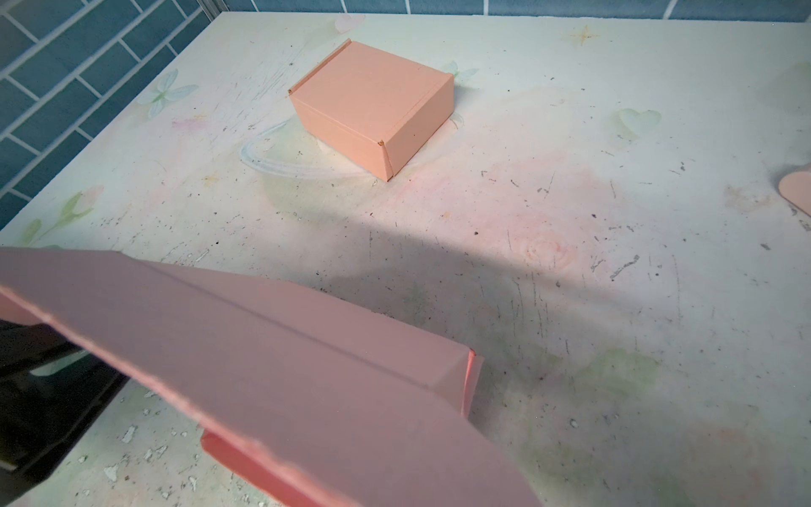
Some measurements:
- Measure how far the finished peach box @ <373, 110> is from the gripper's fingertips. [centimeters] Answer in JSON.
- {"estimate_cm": 27.1}
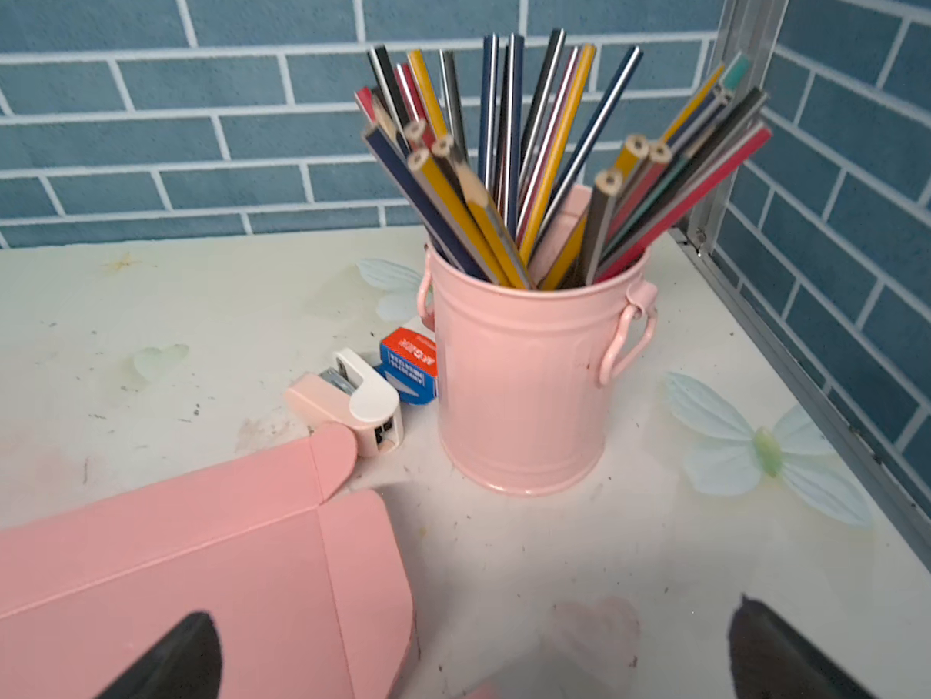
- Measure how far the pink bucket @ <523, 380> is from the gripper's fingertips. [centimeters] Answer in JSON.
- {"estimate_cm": 12.8}
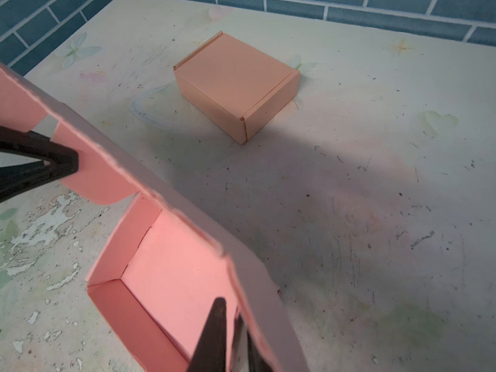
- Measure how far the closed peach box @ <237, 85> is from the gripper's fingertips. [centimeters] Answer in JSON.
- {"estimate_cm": 27.0}
